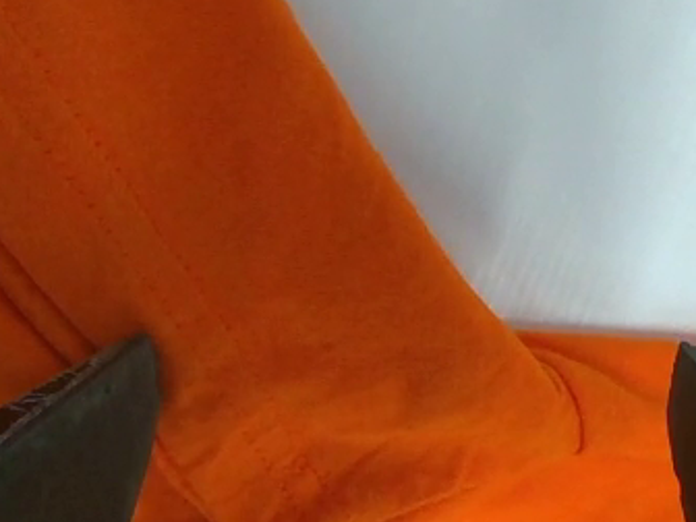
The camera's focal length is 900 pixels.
Prompt: How far away from the viewer does pixel <42, 195> sit? Answer in a sentence.
Response: The distance between the lens and pixel <42, 195> is 13.8 cm.

Prompt: Is pixel <71, 344> further away from the camera than pixel <357, 438>? Answer yes or no.
Response: No

Prompt: So which is further, pixel <411, 183> or pixel <570, 330>? Answer in a sentence.
Response: Out of pixel <411, 183> and pixel <570, 330>, the one further from the camera is pixel <570, 330>.

Prompt: Say how far pixel <110, 320> is from pixel <411, 183>. Answer in a sentence.
Response: The segment joining pixel <110, 320> and pixel <411, 183> has a length of 5.8 cm.

Prompt: Along the optical axis, what's the offset from pixel <110, 320> to pixel <599, 253>? Answer in a sentence.
Response: The distance from the camera to pixel <599, 253> minus the distance to pixel <110, 320> comes out to 3.9 cm.

Prompt: Tell me how far it is between pixel <570, 330> and pixel <42, 195>. Answer in a sentence.
Response: Going straight from pixel <570, 330> to pixel <42, 195> covers 11.1 cm.

